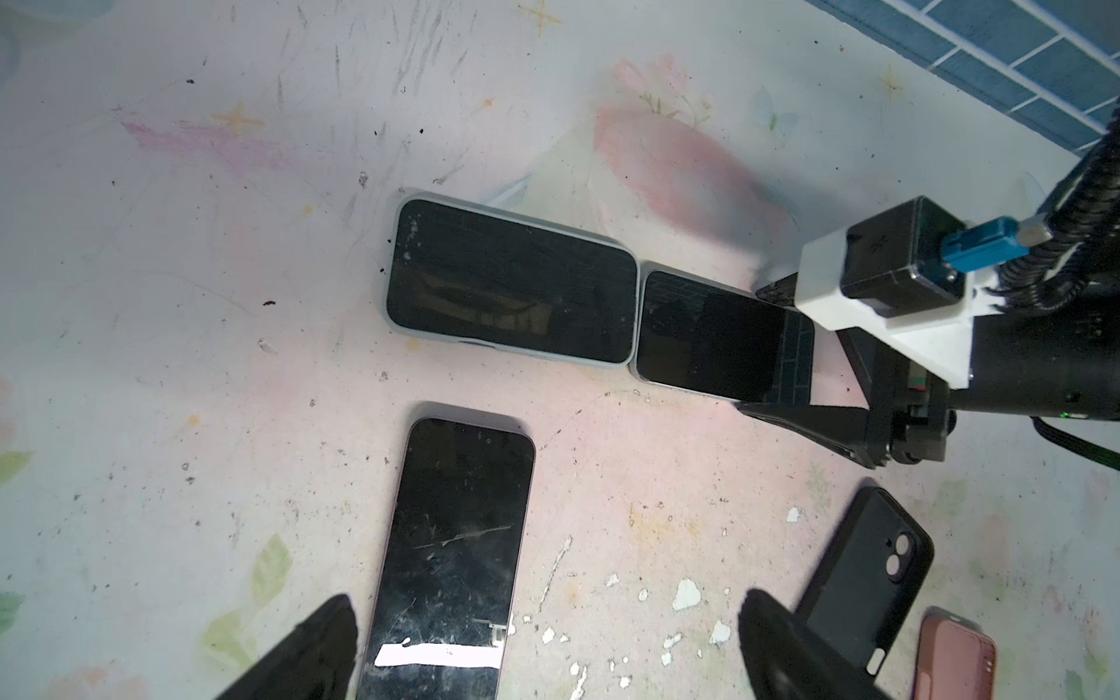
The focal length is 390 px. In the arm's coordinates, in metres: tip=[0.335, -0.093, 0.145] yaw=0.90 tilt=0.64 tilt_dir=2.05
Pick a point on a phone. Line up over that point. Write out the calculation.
Phone: at (503, 280)
Where the gripper would land: (472, 509)
Offset right in the picture ≈ 0.016 m
Offset up in the picture ≈ 0.121 m
Picture right, in the arm's axes = (cos(yaw), sin(yaw)) = (cos(0.90), sin(0.90)) = (0.622, 0.783)
Picture up, in the arm's axes = (-sin(yaw), cos(yaw)) = (-0.783, 0.622)
Move = offset right * picture right + offset up * picture up = 0.016 * (0.622, 0.783) + 0.121 * (-0.783, 0.622) = (-0.085, 0.088) m
Target = tip + move = (0.335, -0.093) + (-0.085, 0.088) = (0.250, -0.005) m
Distance to move = sqrt((-0.085)^2 + 0.088^2) = 0.122 m
Already lined up (within 0.02 m)? 0.122 >= 0.02, so no
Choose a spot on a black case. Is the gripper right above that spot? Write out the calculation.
Black case: at (853, 606)
Where the gripper would land: (472, 509)
Offset right in the picture ≈ 0.279 m
Offset up in the picture ≈ -0.080 m
Picture right, in the arm's axes = (cos(yaw), sin(yaw)) = (cos(0.90), sin(0.90)) = (0.622, 0.783)
Picture up, in the arm's axes = (-sin(yaw), cos(yaw)) = (-0.783, 0.622)
Move = offset right * picture right + offset up * picture up = 0.279 * (0.622, 0.783) + (-0.080) * (-0.783, 0.622) = (0.236, 0.169) m
Target = tip + move = (0.335, -0.093) + (0.236, 0.169) = (0.571, 0.076) m
Distance to move = sqrt(0.236^2 + 0.169^2) = 0.290 m
Lined up (within 0.02 m)? 0.290 >= 0.02, so no
